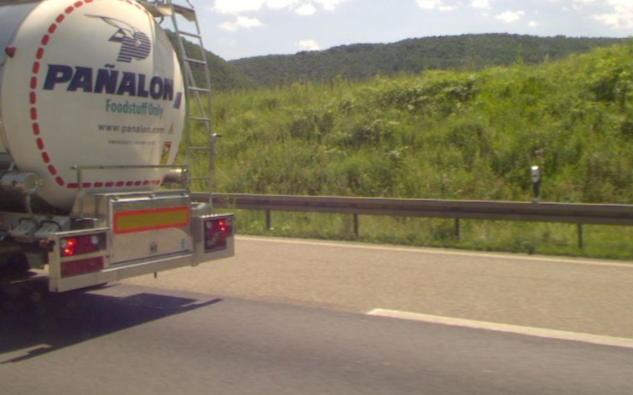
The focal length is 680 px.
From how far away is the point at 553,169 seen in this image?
14747 millimetres

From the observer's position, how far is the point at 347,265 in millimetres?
9704

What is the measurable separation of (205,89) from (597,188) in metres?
9.64

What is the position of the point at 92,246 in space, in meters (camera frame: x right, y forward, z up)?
(-1.71, 5.12, -0.36)

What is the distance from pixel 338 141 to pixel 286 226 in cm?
501

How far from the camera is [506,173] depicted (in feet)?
49.7

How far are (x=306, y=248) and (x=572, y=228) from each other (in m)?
4.97

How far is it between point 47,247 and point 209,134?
2192mm

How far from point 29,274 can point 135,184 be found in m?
3.41

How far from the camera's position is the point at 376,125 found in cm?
1761

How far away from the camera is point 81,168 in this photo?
19.5 ft

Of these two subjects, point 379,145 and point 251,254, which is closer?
point 251,254

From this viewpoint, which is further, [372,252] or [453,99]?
[453,99]

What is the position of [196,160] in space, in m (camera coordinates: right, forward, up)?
(-1.22, 6.82, 0.36)

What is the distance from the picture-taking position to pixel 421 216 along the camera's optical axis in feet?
39.9

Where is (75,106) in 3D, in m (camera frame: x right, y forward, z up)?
(-2.06, 5.67, 0.75)

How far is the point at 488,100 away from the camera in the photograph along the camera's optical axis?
17634mm

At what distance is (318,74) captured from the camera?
23.0 m

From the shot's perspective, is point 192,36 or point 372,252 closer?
point 192,36

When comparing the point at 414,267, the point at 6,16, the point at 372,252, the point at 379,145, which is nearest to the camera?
the point at 6,16

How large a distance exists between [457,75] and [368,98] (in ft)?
8.53

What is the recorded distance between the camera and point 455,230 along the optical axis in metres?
12.2

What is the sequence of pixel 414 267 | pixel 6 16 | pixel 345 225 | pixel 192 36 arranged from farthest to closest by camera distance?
pixel 345 225 → pixel 414 267 → pixel 192 36 → pixel 6 16
